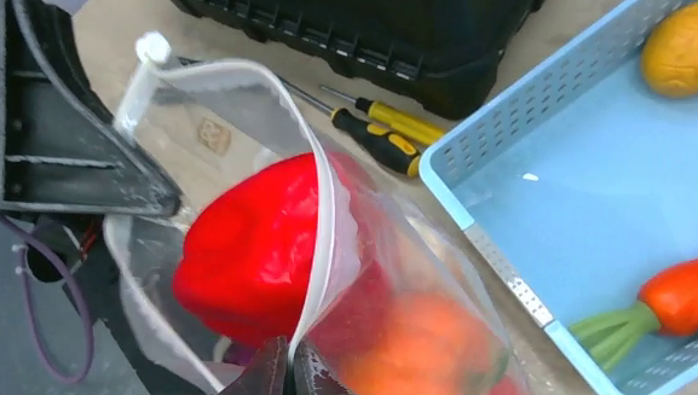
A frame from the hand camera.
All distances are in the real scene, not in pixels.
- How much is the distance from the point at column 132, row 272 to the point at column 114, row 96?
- It's about 0.455 m.
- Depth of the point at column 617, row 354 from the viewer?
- It's about 0.364 m away.
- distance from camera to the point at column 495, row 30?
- 0.375 m, roughly.
